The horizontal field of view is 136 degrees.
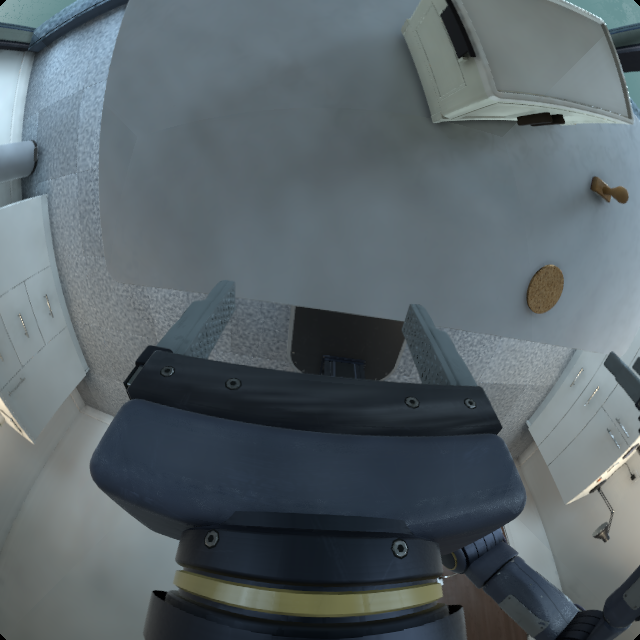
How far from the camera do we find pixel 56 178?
34.84 inches

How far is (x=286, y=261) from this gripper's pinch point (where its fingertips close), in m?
0.241

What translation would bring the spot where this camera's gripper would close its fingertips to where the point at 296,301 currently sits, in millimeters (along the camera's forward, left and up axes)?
(256, 38, 20)

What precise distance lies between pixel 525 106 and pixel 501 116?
10.2cm

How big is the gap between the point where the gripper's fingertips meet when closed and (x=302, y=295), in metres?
0.253

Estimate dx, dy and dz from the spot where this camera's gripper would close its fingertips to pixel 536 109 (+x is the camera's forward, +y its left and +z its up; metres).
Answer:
(-0.004, -0.234, 0.219)

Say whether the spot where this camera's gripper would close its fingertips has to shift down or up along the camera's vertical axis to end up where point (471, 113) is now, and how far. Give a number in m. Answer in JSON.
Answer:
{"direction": "up", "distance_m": 0.225}

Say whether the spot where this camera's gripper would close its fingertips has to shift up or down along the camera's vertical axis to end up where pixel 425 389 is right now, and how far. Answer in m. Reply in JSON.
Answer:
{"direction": "down", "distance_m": 0.030}

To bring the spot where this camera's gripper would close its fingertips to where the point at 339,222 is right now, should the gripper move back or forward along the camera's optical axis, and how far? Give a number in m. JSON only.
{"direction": "forward", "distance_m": 0.192}

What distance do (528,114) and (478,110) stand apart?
88 millimetres

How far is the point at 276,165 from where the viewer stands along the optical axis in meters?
0.317

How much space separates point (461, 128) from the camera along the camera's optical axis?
272 millimetres

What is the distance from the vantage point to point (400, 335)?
40.67 inches

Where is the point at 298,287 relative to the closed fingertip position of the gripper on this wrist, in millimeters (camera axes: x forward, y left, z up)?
(244, 34, 41)

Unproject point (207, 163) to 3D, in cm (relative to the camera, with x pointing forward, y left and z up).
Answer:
(31.3, 15.8, 22.0)

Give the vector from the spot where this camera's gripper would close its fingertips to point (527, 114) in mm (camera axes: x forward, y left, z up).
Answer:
(25, -251, 241)

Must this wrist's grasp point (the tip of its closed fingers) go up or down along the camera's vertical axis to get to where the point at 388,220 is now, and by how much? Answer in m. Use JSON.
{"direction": "up", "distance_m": 0.130}

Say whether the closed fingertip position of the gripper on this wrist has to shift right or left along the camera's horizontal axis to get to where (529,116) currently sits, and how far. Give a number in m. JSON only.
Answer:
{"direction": "right", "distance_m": 0.254}

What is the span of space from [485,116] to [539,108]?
9.5 cm

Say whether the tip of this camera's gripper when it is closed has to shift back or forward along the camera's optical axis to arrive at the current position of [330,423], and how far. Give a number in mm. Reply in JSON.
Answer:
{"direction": "back", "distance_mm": 101}
